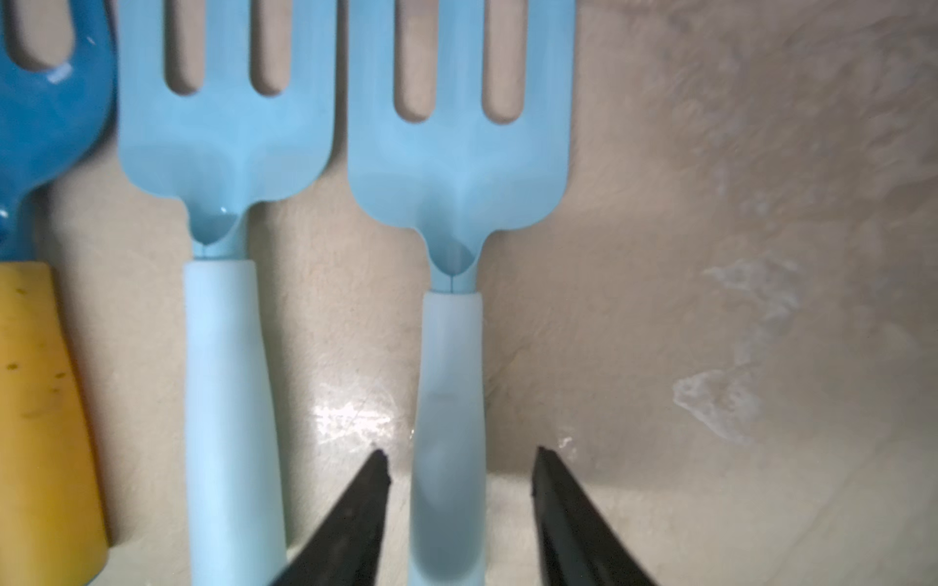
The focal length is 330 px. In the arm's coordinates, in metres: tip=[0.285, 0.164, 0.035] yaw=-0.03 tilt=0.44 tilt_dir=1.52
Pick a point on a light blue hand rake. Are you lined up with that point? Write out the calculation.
Light blue hand rake: pixel (457, 167)
Going straight down, the gripper lands at: (465, 478)
Error right in the image ≈ -0.004 m
Error up in the image ≈ 0.085 m
Image right, in the arm's axes = (cos(yaw), sin(yaw)) = (cos(-0.03), sin(-0.03)) = (1.000, -0.030)
Image up, in the arm's axes = (-sin(yaw), cos(yaw)) = (0.030, 1.000)
Move = error right * image right + error up * image up = -0.004 * (1.000, -0.030) + 0.085 * (0.030, 1.000) = (-0.001, 0.085) m
Target = tip + move = (0.285, 0.164) + (-0.001, 0.085) = (0.284, 0.249) m
Distance to move = sqrt((-0.001)^2 + 0.085^2) = 0.085 m
Lined up (within 0.02 m)? 0.085 >= 0.02, so no
